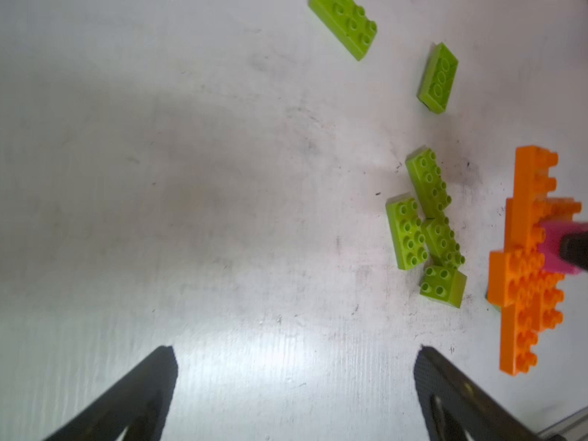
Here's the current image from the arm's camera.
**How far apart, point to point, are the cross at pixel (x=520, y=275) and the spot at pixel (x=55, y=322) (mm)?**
286 mm.

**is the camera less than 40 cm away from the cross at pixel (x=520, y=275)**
Yes.

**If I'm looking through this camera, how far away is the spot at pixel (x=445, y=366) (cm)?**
8.0 cm.

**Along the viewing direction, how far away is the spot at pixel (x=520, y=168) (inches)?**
6.6 in.

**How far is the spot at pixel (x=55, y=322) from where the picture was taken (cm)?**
13.9 cm.

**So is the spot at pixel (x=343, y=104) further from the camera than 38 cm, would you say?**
No.

